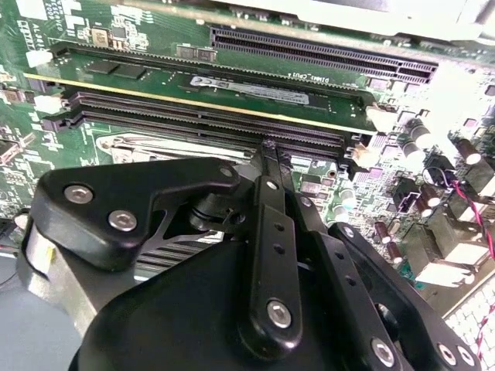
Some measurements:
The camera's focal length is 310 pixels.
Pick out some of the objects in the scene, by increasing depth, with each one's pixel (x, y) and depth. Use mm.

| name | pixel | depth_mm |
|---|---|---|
| green computer motherboard | [85, 83] | 112 |
| green RAM module | [315, 105] | 121 |

